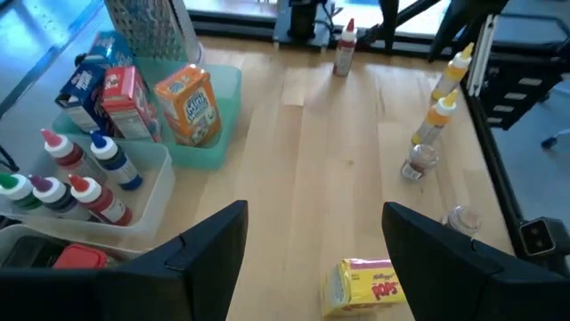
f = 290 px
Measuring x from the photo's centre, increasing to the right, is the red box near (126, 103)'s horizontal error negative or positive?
negative
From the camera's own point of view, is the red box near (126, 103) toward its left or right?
left
